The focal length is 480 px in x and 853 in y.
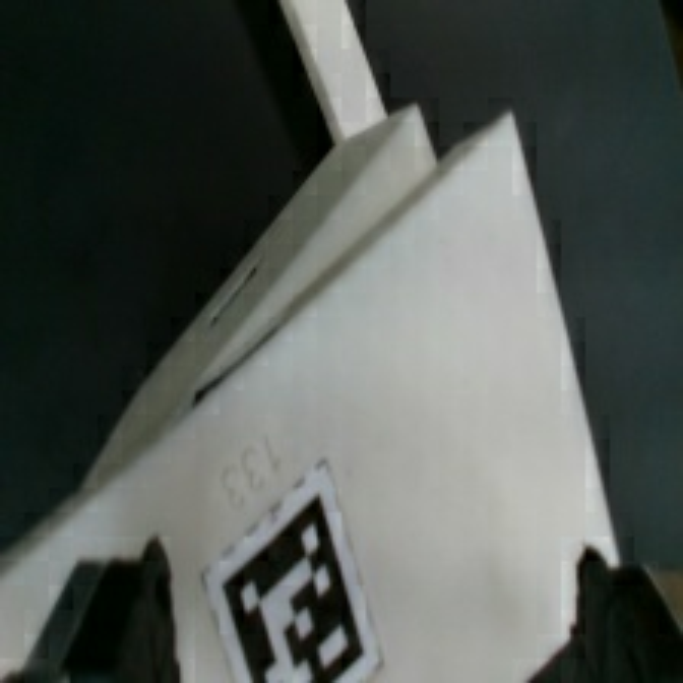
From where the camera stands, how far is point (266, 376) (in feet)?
0.285

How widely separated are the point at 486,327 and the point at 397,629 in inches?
1.46

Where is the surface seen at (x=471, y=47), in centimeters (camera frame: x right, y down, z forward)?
(6.7, -8.8, 26.0)

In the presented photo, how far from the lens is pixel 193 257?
0.804ft

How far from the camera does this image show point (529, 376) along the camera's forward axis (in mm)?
94

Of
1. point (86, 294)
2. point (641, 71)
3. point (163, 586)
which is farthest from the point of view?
point (641, 71)

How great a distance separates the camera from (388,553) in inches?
3.64

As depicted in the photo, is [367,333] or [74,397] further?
[74,397]

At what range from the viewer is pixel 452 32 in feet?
0.845

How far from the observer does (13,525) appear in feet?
0.793

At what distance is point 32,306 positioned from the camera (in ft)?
0.769

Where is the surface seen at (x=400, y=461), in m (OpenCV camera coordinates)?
(0.010, 0.013, 0.092)

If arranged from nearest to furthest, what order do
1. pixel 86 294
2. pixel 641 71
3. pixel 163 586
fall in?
pixel 163 586 < pixel 86 294 < pixel 641 71

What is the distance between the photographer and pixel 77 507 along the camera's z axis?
3.38 inches

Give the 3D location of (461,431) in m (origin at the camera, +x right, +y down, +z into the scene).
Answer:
(0.022, 0.010, 0.093)

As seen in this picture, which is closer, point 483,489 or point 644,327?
point 483,489

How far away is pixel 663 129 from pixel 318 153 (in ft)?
0.668

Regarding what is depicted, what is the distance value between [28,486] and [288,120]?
0.166 meters

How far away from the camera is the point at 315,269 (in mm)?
118

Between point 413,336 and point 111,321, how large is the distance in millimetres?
199

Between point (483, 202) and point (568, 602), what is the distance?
5.0cm

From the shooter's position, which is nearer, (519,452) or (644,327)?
(519,452)
